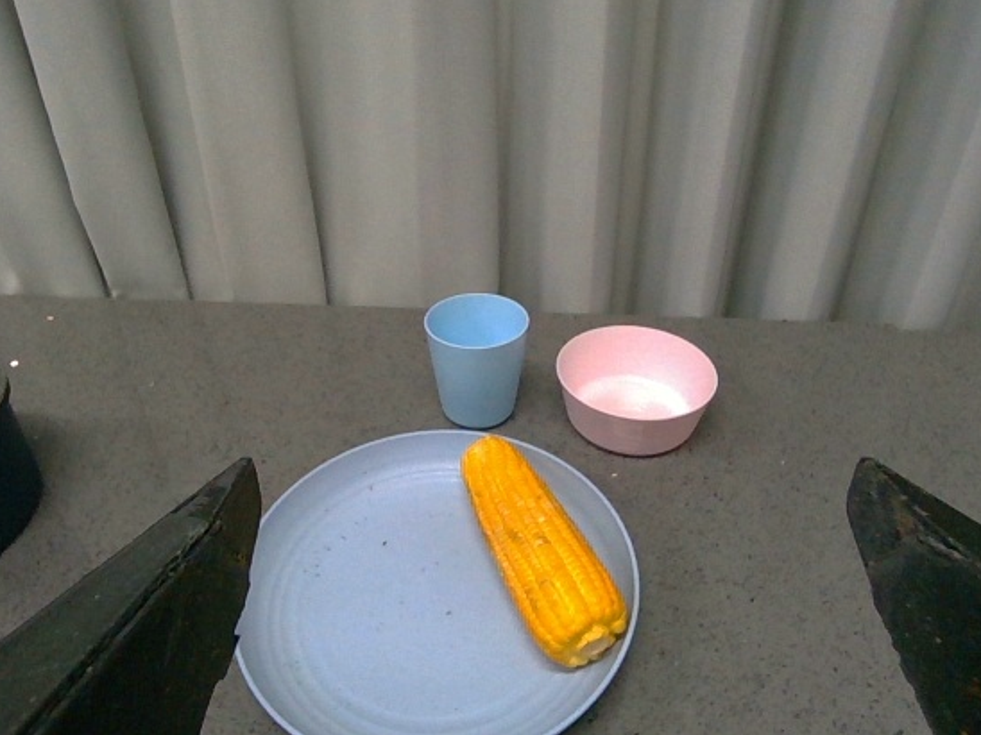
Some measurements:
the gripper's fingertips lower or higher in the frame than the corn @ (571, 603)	higher
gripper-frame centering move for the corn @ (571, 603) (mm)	36 right and 234 down
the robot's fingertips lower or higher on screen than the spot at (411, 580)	higher
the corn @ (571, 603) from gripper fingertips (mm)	287
